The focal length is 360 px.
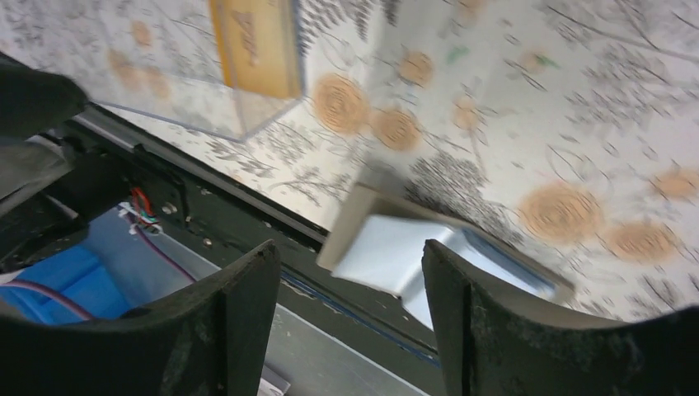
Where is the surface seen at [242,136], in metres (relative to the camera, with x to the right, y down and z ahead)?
(-0.089, -0.053, 0.287)

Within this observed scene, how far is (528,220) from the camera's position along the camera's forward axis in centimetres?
21.4

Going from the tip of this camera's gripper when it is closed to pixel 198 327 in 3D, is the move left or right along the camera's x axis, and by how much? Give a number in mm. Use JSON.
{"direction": "left", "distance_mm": 31}

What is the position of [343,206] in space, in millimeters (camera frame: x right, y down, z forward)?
(-7, 3, 258)

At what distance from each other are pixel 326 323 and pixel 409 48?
0.300 m

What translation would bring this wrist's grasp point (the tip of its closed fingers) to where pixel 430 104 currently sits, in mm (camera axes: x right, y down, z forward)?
(45, -73, 52)

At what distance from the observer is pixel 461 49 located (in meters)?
0.178

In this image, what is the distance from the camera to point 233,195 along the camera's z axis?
343 millimetres

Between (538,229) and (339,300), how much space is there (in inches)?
8.15

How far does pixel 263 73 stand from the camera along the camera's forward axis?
23.0 cm

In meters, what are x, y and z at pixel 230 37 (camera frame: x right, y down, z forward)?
(-0.079, -0.106, 0.227)

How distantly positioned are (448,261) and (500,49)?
11.5cm

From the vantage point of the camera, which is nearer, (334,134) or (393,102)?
(393,102)

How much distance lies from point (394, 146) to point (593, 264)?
0.138m

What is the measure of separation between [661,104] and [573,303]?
135 millimetres

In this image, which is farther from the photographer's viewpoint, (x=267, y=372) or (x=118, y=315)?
(x=118, y=315)

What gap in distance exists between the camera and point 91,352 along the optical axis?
0.047 m

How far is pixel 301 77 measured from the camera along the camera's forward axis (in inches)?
9.06

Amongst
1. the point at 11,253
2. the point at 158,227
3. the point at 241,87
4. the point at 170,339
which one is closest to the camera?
the point at 170,339

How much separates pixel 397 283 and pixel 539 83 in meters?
0.172

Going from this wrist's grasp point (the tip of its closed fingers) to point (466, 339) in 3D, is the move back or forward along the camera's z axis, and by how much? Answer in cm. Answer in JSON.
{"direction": "back", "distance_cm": 5.6}

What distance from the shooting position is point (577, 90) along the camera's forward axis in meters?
0.165

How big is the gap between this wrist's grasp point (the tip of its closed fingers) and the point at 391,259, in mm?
119

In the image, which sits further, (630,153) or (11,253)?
(11,253)

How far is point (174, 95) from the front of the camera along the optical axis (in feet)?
0.974

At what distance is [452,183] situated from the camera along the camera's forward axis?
0.733ft

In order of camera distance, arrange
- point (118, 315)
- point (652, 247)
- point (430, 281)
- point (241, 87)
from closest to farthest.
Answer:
point (430, 281) → point (652, 247) → point (241, 87) → point (118, 315)
